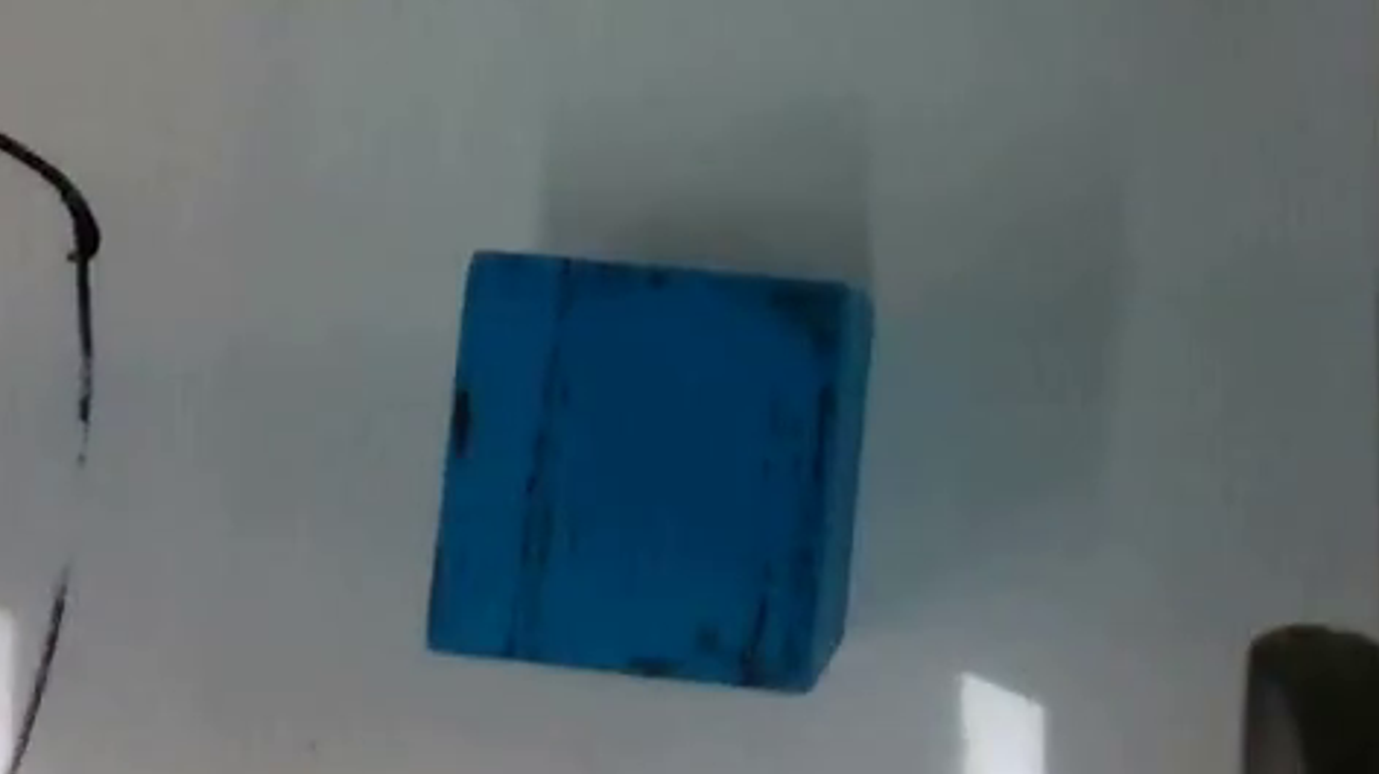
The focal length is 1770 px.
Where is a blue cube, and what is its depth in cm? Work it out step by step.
Pixel: (647, 465)
Opposite edges: (630, 673), (675, 267)
Size in pixels = sqrt((675 - 630)^2 + (673 - 267)^2) = 408 px
True size: about 5.0 cm
Distance = focal length * true size / size in pixels = 1770 * 5.0 / 408 = 21.7 cm
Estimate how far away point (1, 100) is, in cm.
29.4
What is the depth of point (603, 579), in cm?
21.8
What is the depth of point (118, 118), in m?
0.291
